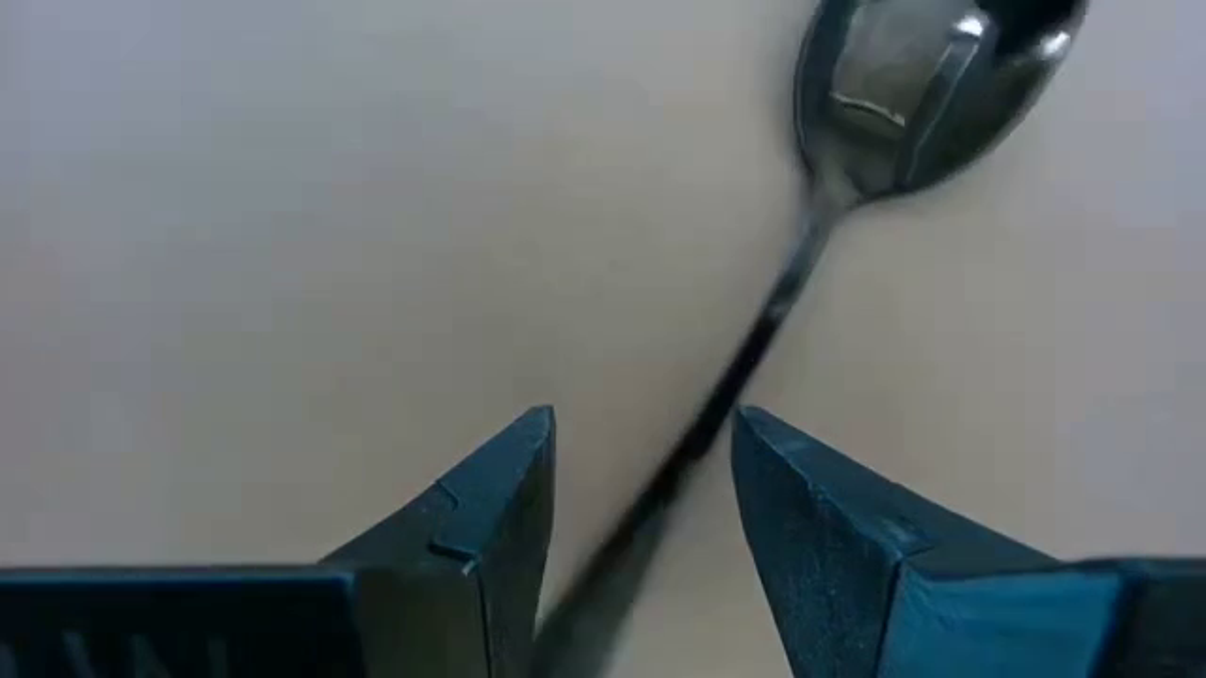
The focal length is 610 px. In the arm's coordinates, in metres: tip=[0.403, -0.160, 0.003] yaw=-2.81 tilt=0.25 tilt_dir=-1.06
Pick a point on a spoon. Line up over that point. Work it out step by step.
Spoon: pixel (886, 113)
Spot straight below the gripper: (656, 414)
Error right in the image ≈ 0.045 m
Error up in the image ≈ 0.062 m
Image right, in the arm's axes = (cos(yaw), sin(yaw)) = (cos(-2.81), sin(-2.81)) = (-0.946, -0.326)
Image up, in the arm's axes = (-sin(yaw), cos(yaw)) = (0.326, -0.946)
Move = error right * image right + error up * image up = 0.045 * (-0.946, -0.326) + 0.062 * (0.326, -0.946) = (-0.022, -0.073) m
Target = tip + move = (0.403, -0.160) + (-0.022, -0.073) = (0.381, -0.233) m
Distance to move = sqrt((-0.022)^2 + (-0.073)^2) = 0.076 m
Already lined up (within 0.02 m)? 0.076 >= 0.02, so no
